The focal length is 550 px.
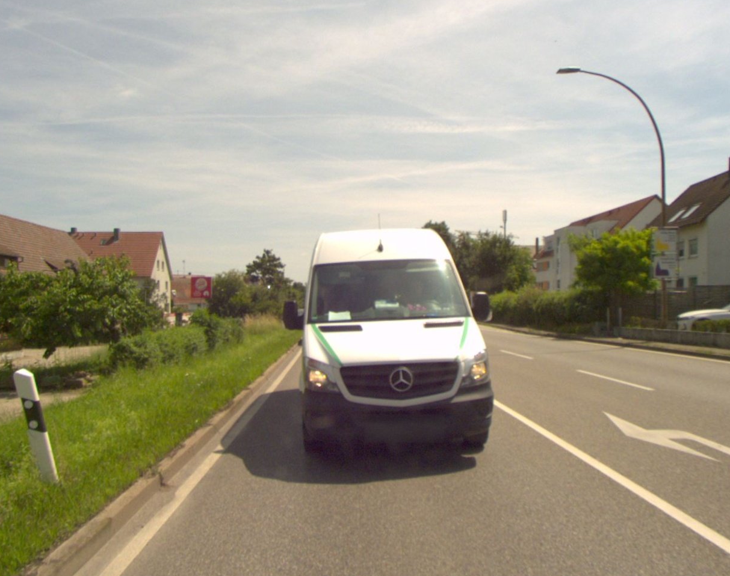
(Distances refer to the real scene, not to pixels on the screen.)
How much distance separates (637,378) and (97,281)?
44.4ft

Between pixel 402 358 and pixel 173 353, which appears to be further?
pixel 173 353

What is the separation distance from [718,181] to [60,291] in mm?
48629

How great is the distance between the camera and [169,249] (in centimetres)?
7264

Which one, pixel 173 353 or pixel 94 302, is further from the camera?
pixel 173 353

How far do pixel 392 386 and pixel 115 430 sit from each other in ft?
12.5

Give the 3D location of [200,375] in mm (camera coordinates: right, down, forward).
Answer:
(-3705, 1965, 11959)

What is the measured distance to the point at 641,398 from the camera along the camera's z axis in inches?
363

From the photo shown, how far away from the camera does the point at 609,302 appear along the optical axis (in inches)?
982

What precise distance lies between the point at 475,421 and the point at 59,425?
18.4ft

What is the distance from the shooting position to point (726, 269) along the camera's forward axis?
39.9m

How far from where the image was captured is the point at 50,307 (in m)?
13.9

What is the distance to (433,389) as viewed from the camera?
207 inches

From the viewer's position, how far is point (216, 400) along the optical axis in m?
8.67

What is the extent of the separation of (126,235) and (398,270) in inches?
2793

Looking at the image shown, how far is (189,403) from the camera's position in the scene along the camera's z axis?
8.21 meters

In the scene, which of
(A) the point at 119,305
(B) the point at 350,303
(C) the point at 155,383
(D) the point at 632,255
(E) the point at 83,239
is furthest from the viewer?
(E) the point at 83,239

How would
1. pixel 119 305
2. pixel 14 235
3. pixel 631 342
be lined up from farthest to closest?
pixel 14 235
pixel 631 342
pixel 119 305

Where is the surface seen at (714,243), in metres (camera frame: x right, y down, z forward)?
(24.60, -3.07, 40.04)

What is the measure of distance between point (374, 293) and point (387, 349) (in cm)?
187

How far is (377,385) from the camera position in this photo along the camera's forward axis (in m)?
5.21

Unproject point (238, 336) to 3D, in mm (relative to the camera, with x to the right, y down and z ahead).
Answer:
(-6509, 2505, 27452)
